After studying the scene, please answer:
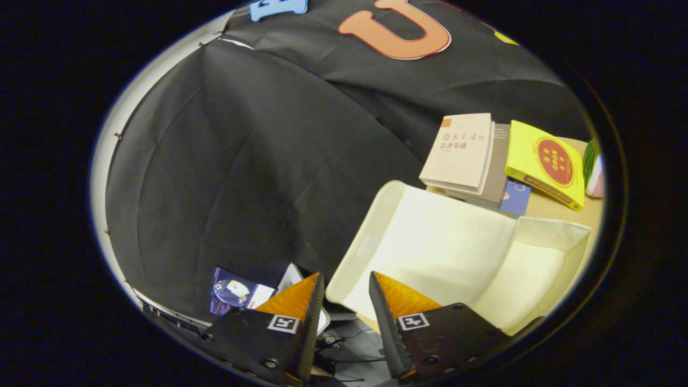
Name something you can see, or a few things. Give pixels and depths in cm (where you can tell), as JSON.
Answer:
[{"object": "beige book", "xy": [462, 151], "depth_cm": 37.5}, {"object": "blue booklet", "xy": [516, 197]}, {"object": "wooden table", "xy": [553, 212]}, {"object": "yellow book", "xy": [548, 164]}, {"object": "screen", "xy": [236, 293], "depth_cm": 54.3}, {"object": "cream storage box", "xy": [543, 269]}]

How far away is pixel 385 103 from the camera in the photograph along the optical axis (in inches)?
24.21

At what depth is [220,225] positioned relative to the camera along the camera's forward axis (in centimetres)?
58.0

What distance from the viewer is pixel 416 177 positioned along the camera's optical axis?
0.863 metres

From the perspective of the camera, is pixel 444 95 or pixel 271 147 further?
pixel 271 147

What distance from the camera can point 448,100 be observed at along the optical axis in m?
0.438

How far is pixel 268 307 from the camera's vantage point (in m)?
0.072

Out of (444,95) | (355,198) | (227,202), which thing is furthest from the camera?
(355,198)

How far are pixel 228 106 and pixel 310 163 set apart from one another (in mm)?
463

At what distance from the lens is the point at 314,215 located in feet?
2.406

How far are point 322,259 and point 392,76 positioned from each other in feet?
3.220

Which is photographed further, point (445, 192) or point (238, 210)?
point (238, 210)

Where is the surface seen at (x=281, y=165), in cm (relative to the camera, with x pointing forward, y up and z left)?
(63.2, 13.9, 26.5)

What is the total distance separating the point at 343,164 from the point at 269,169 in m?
0.305

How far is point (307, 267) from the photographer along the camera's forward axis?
0.814 meters

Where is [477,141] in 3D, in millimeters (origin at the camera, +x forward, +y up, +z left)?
(348, 170, -347)

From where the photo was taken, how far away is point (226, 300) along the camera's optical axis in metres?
0.489

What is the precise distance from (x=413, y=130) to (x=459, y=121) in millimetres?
261
